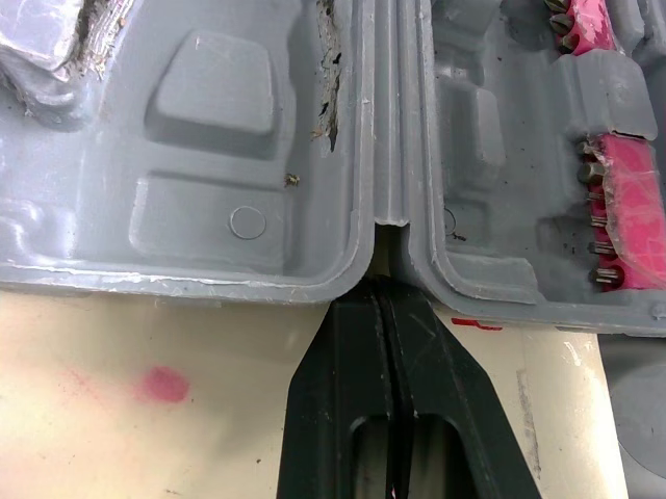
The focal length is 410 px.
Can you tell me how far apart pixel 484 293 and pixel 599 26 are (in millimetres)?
102

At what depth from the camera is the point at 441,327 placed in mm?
74

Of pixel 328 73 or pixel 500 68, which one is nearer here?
pixel 328 73

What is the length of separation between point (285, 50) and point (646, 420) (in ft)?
0.789

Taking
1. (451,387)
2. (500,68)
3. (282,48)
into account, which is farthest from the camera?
(500,68)

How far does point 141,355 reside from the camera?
8.4 cm

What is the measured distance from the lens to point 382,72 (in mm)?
92

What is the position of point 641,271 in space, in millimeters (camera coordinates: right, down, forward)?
(77, 5, 105)

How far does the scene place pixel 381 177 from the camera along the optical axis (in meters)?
0.087

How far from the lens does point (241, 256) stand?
3.57 inches

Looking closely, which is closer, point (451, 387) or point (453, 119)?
point (451, 387)

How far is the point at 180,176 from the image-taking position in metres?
0.092

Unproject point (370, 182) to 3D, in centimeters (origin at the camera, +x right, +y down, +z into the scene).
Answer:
(0.6, -1.4, 8.4)

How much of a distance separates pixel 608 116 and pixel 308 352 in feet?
0.361

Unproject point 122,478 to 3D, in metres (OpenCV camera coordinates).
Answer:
(-0.043, 0.045, 0.079)

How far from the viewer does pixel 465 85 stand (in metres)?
0.119

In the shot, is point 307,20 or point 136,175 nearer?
point 136,175

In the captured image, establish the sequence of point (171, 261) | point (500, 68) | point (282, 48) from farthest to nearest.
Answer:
1. point (500, 68)
2. point (282, 48)
3. point (171, 261)

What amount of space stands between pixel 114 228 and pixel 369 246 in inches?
2.11

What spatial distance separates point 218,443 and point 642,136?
0.139 m

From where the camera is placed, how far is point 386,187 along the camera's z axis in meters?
0.086

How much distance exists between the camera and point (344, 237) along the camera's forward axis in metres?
0.081

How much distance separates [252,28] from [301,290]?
0.077m
